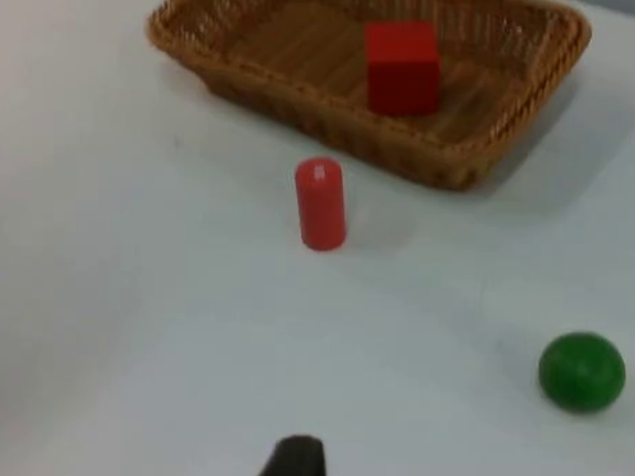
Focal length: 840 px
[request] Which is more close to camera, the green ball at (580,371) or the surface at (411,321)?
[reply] the green ball at (580,371)
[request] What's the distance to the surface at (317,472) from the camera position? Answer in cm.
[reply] 10.2 cm
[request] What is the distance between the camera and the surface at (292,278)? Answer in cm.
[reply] 53.0 cm
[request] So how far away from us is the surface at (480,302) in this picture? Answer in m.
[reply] 0.508 m
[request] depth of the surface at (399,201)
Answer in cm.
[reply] 57.5 cm
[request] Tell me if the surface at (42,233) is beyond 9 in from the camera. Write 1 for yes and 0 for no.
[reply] 1
